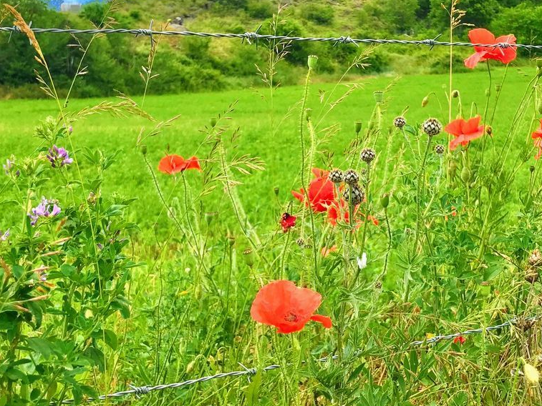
Input: what depth is the red poppy flower located at column 287, row 307 at
Output: 60.7 cm
Input: Roughly how long would you say the red poppy flower located at column 287, row 307 is?
Output: 7.0 cm
